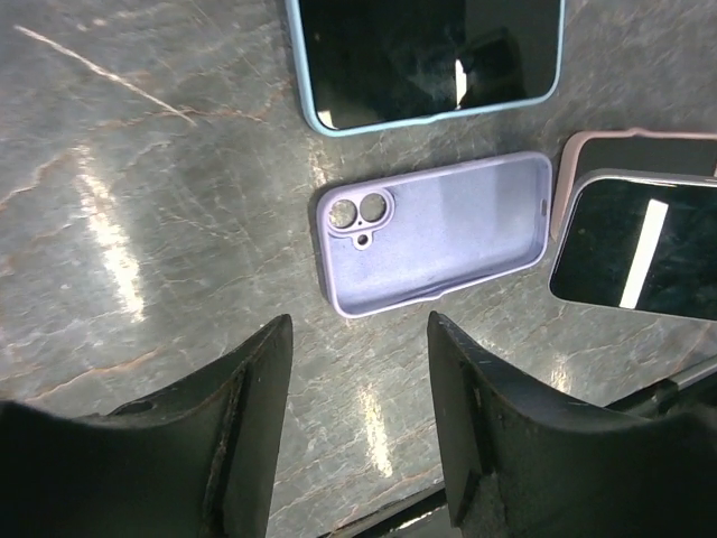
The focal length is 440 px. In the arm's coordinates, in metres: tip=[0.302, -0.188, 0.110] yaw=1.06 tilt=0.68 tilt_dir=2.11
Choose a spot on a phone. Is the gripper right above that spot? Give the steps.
Phone: at (639, 238)
Going straight down, the gripper lands at: (292, 253)
Gap right in the image ≈ 0.130 m
Gap up in the image ≈ 0.020 m
Image right, in the arm's axes = (cos(yaw), sin(yaw)) = (cos(1.06), sin(1.06)) = (0.489, 0.872)
Image up, in the arm's axes = (-sin(yaw), cos(yaw)) = (-0.872, 0.489)
Move = gap right · image right + gap up · image up = 0.130 · (0.489, 0.872) + 0.020 · (-0.872, 0.489) = (0.046, 0.123) m
New position = tip + move = (0.302, -0.188) + (0.046, 0.123) = (0.348, -0.065) m
Length of the move = √(0.046² + 0.123²) = 0.131 m
Lined up (within 0.02 m)? 0.131 ≥ 0.02, so no
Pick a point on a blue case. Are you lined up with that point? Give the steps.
Blue case: at (366, 129)
Going straight down, the gripper lands at: (292, 253)
Gap right in the image ≈ 0.037 m
Gap up in the image ≈ 0.064 m
Image right, in the arm's axes = (cos(yaw), sin(yaw)) = (cos(1.06), sin(1.06)) = (0.489, 0.872)
Image up, in the arm's axes = (-sin(yaw), cos(yaw)) = (-0.872, 0.489)
Move = gap right · image right + gap up · image up = 0.037 · (0.489, 0.872) + 0.064 · (-0.872, 0.489) = (-0.038, 0.064) m
New position = tip + move = (0.302, -0.188) + (-0.038, 0.064) = (0.264, -0.124) m
Length of the move = √((-0.038)² + 0.064²) = 0.074 m
Lined up (within 0.02 m)? 0.074 ≥ 0.02, so no
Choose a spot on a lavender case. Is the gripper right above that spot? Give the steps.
Lavender case: at (459, 226)
Going straight down, the gripper lands at: (292, 253)
Gap right in the image ≈ 0.104 m
Gap up in the image ≈ 0.008 m
Image right, in the arm's axes = (cos(yaw), sin(yaw)) = (cos(1.06), sin(1.06)) = (0.489, 0.872)
Image up, in the arm's axes = (-sin(yaw), cos(yaw)) = (-0.872, 0.489)
Move = gap right · image right + gap up · image up = 0.104 · (0.489, 0.872) + 0.008 · (-0.872, 0.489) = (0.044, 0.095) m
New position = tip + move = (0.302, -0.188) + (0.044, 0.095) = (0.346, -0.093) m
Length of the move = √(0.044² + 0.095²) = 0.105 m
Lined up (within 0.02 m)? 0.105 ≥ 0.02, so no
